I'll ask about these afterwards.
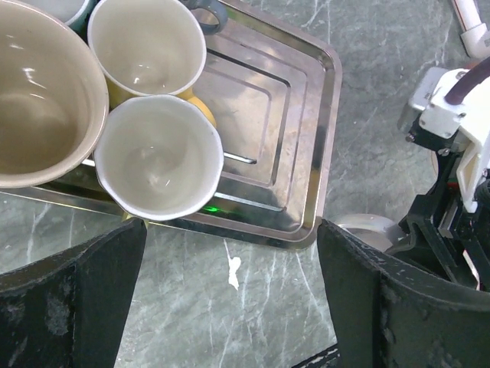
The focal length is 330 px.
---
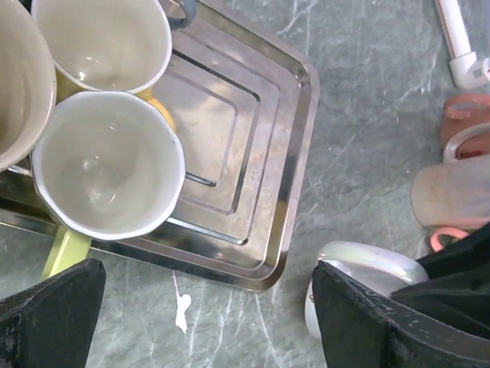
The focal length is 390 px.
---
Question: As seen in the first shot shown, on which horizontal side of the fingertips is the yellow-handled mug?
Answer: left

